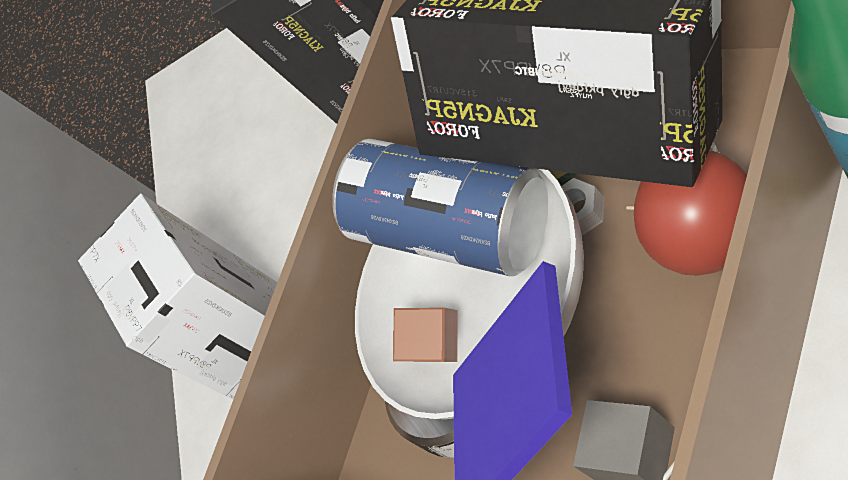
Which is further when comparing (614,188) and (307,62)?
(307,62)

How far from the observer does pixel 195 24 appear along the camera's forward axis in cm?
278.8

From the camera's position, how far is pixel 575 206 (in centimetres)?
80.2

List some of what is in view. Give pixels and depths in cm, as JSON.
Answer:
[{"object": "cube", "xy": [425, 334], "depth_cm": 72.3}, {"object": "can", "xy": [441, 206], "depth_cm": 69.1}]

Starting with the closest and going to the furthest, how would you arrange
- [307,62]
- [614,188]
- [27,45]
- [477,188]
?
[477,188], [614,188], [307,62], [27,45]

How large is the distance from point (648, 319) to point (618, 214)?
82 mm

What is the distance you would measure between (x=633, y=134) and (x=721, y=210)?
0.075 m

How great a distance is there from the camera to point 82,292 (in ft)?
3.565

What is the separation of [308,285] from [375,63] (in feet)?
0.532

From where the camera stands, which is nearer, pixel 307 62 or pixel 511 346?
pixel 511 346

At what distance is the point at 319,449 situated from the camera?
788 mm

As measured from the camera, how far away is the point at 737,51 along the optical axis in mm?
787

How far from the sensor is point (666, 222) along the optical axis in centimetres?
67.6

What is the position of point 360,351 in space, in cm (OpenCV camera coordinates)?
(-4.1, 7.2, 75.2)

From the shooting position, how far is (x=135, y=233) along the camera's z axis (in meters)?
0.768

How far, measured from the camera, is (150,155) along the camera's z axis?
265.9 cm

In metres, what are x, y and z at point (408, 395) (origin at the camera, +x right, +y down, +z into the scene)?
(-0.010, 0.098, 0.732)

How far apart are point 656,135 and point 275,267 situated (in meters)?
0.395
